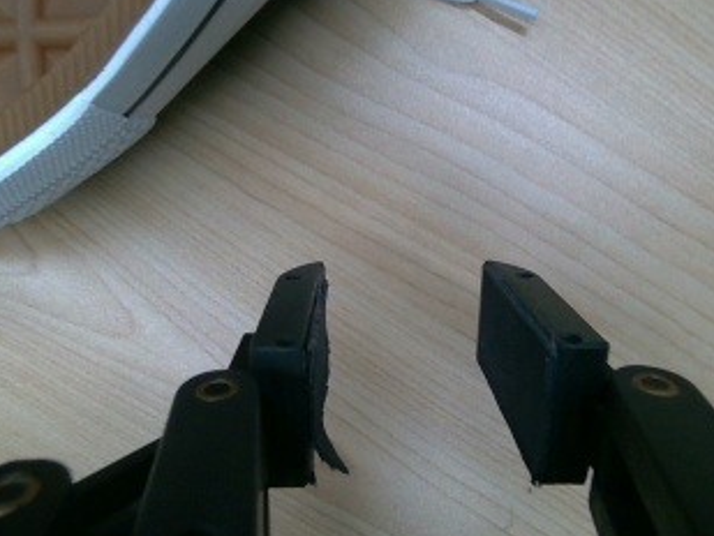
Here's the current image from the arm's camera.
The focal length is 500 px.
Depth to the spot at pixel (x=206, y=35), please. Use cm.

11.3cm

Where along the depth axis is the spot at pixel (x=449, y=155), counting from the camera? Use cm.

16.0cm

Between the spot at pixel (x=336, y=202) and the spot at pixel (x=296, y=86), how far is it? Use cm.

3.9cm

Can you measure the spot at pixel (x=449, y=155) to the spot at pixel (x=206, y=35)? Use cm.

8.1cm

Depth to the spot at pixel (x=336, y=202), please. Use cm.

15.9cm

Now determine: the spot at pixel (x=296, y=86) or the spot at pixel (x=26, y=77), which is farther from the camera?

the spot at pixel (x=296, y=86)

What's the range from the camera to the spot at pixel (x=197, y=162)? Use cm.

15.8cm

